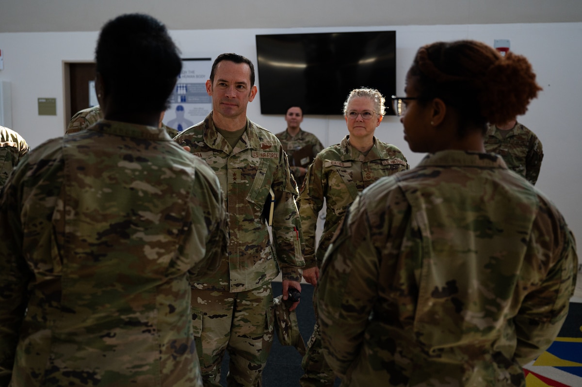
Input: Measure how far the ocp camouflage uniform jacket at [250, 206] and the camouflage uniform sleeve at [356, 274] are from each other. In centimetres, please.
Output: Approx. 92.0 cm.
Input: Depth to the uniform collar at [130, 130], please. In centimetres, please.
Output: Approx. 190.4 cm.
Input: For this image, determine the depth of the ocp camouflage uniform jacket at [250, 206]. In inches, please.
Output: Approx. 108.5 in.
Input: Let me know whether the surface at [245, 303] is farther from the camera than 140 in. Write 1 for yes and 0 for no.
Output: 0
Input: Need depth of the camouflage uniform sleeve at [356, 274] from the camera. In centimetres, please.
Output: Approx. 190.8 cm.
